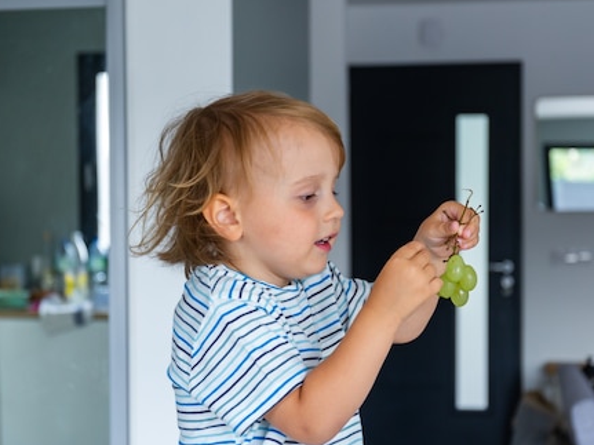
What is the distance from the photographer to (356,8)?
19.5ft

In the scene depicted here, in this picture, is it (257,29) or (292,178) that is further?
(257,29)

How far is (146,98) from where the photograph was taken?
2.60 m

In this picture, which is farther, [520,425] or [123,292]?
[520,425]

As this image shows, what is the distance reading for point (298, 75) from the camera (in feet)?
12.0

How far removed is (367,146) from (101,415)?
3.39 m

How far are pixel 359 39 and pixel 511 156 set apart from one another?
3.41 ft

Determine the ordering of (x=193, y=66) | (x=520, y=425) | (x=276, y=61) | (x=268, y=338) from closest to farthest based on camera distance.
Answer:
(x=268, y=338), (x=193, y=66), (x=276, y=61), (x=520, y=425)

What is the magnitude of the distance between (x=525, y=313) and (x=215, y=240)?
4.74 metres

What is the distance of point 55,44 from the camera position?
2698 mm

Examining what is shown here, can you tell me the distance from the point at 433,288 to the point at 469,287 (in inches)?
5.0

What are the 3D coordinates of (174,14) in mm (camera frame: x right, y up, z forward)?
(-289, 490, 2579)

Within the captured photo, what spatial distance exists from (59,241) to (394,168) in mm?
3299

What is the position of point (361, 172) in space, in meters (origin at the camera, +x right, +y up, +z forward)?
(0.35, 0.27, 5.88)

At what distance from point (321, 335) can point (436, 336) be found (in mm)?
4534

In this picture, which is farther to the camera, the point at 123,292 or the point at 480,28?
the point at 480,28

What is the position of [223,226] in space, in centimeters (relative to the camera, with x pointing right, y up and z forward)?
(-8, 0, 125)

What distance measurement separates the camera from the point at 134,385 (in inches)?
104

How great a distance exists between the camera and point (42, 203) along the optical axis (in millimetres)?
2758

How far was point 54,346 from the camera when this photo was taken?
2788 mm

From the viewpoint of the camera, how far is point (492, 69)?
578 centimetres

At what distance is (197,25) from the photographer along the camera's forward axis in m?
2.57

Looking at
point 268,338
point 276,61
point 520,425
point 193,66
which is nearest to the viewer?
point 268,338
